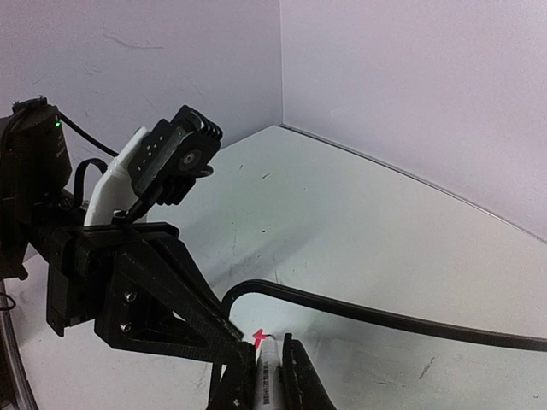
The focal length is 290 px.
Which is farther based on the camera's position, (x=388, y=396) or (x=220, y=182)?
(x=220, y=182)

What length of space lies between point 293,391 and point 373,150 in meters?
0.638

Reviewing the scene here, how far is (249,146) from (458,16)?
1.686 feet

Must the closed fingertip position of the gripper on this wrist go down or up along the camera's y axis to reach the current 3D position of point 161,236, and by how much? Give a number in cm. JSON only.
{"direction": "up", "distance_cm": 3.2}

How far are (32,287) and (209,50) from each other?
54.8 cm

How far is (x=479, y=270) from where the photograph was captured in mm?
353

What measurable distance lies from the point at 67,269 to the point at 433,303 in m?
0.385

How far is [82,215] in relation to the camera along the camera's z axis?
174 millimetres

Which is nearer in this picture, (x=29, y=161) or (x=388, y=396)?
(x=29, y=161)

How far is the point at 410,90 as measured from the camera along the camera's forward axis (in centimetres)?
50.1

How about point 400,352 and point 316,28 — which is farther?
point 316,28

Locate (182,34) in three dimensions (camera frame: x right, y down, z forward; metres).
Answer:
(-0.161, -0.324, 0.481)

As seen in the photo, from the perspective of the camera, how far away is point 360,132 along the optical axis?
635 mm

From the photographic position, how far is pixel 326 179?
0.547m

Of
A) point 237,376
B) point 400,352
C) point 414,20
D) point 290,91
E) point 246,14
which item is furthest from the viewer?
point 290,91

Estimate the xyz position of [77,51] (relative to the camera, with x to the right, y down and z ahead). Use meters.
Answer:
(-0.303, -0.245, 0.359)

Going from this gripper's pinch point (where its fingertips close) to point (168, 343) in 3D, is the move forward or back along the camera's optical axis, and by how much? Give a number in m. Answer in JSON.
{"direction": "forward", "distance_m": 0.048}

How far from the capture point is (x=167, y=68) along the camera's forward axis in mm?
495

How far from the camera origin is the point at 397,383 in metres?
0.251

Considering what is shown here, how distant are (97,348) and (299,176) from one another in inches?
17.52

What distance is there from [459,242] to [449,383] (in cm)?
23.8

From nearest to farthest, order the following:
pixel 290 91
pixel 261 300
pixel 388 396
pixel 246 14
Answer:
pixel 388 396, pixel 261 300, pixel 246 14, pixel 290 91

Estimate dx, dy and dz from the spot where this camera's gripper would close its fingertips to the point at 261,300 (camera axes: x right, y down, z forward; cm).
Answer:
(-0.9, 6.5, 25.5)

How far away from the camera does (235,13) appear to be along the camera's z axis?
0.537 m

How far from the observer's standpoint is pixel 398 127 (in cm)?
55.9

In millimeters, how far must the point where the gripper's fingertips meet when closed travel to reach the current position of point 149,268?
79

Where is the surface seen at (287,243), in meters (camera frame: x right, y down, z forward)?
(0.029, 0.055, 0.424)
